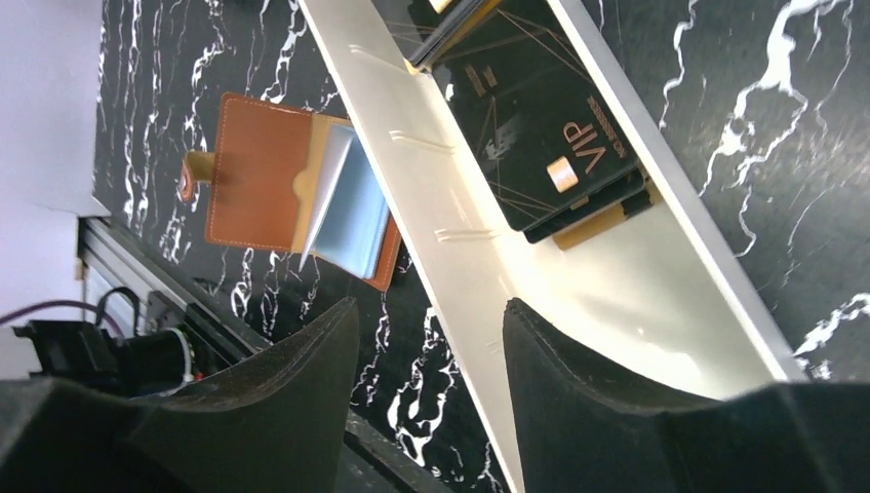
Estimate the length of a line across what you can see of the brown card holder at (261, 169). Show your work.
True size ≈ 10.2 cm
Edge pixels: (242, 247), (275, 105)
Apparent size = √((275 − 242)² + (247 − 105)²) = 146 px
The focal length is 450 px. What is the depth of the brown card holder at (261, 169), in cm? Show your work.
Depth = focal length × true size ÷ apparent size = 450 × 10.2 ÷ 146 = 31.4 cm
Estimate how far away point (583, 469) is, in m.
0.069
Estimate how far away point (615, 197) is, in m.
0.174
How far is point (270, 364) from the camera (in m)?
0.088
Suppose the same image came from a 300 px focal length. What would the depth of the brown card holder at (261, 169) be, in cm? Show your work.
Depth = focal length × true size ÷ apparent size = 300 × 10.2 ÷ 146 = 21.0 cm
